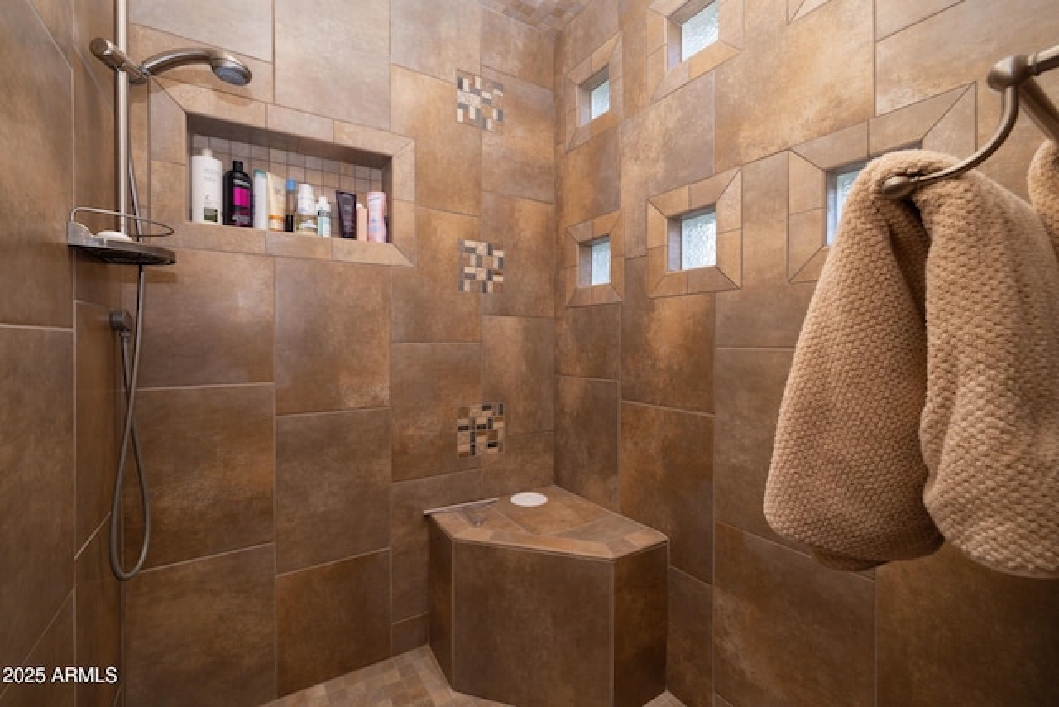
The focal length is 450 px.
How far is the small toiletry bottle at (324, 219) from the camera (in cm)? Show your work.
Edges: (323, 195), (324, 237)
Actual size ≈ 14.6 cm
Size in pixels = √((324 − 323)² + (237 − 195)²) = 42 px
Distance = focal length × actual size / size in pixels = 450 × 14.6 / 42 = 156.4 cm
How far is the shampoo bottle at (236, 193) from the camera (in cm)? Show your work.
Edges: (238, 160), (238, 227)
Actual size ≈ 21.1 cm
Size in pixels = 227 − 160 = 67 px
Distance = focal length × actual size / size in pixels = 450 × 21.1 / 67 = 141.7 cm
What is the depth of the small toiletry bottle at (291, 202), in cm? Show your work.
Edges: (291, 178), (289, 232)
Actual size ≈ 18.4 cm
Size in pixels = √((291 − 289)² + (232 − 178)²) = 54 px
Distance = focal length × actual size / size in pixels = 450 × 18.4 / 54 = 153.3 cm
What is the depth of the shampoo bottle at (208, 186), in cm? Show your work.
Edges: (207, 148), (207, 223)
Actual size ≈ 22.9 cm
Size in pixels = 223 − 148 = 75 px
Distance = focal length × actual size / size in pixels = 450 × 22.9 / 75 = 137.4 cm
